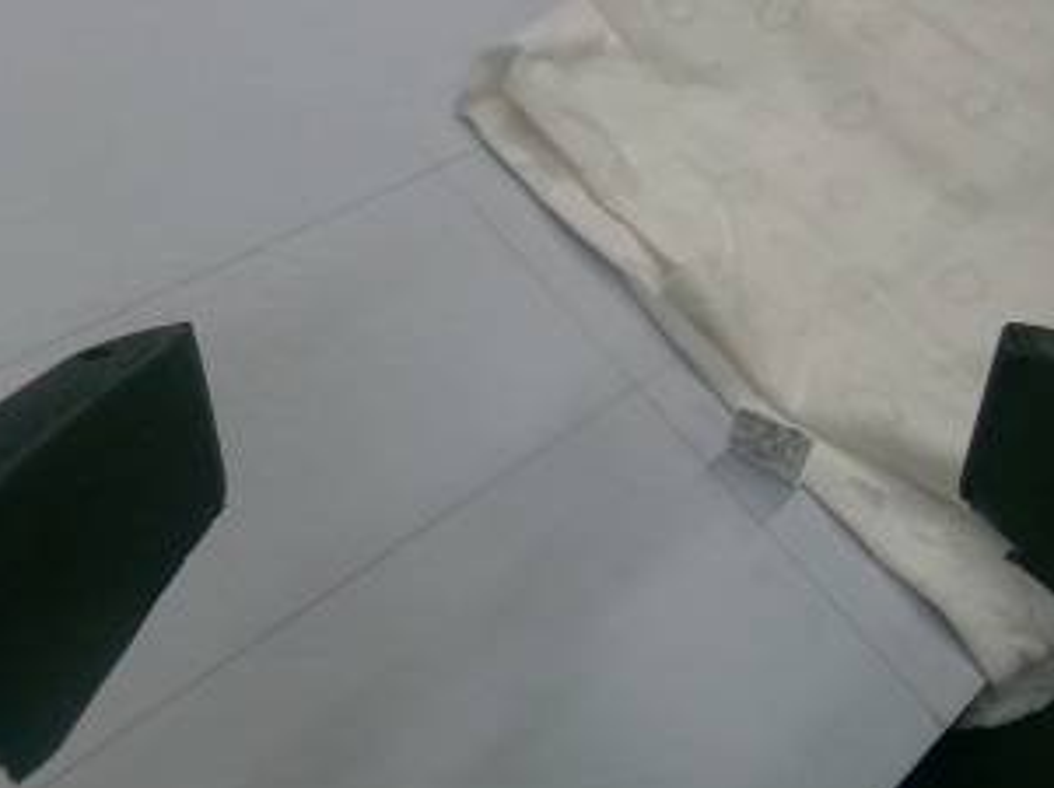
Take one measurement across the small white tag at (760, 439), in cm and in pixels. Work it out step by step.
Actual span ≈ 1.8 cm
Edges: (733, 426), (802, 460)
Span in pixels = √((802 - 733)² + (460 - 426)²) = 77 px
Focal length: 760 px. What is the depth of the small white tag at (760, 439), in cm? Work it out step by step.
Distance from the camera = focal length · actual span / span in pixels = 760 · 1.8 / 77 = 17.8 cm
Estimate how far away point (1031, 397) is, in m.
0.076
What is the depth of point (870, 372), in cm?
20.9
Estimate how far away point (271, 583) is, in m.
0.167
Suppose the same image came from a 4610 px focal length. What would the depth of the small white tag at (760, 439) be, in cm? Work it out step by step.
Distance from the camera = focal length · actual span / span in pixels = 4610 · 1.8 / 77 = 107.8 cm
